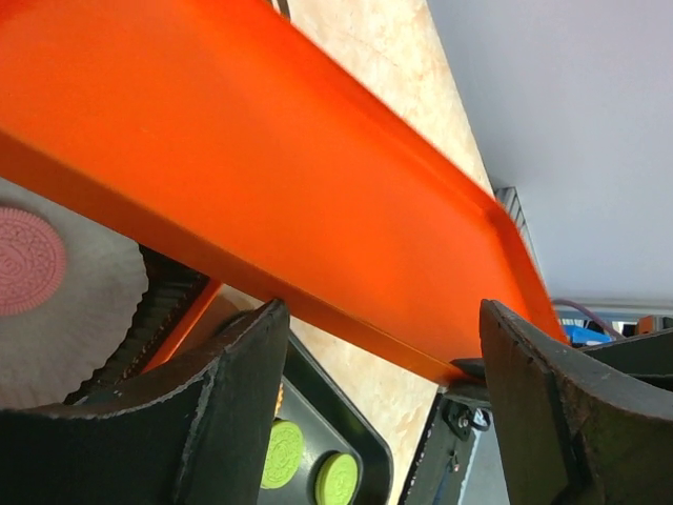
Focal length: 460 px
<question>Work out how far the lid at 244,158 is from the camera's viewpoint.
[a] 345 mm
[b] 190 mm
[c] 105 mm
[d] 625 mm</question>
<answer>[b] 190 mm</answer>
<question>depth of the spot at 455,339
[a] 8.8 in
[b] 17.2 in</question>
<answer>[a] 8.8 in</answer>
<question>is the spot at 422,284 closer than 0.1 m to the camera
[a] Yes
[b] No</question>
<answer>[b] No</answer>
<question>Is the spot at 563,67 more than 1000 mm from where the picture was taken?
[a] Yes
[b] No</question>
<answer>[b] No</answer>
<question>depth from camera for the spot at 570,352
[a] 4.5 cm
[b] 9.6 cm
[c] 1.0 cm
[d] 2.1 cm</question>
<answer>[b] 9.6 cm</answer>
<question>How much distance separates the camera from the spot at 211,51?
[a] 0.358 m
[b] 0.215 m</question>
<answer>[b] 0.215 m</answer>
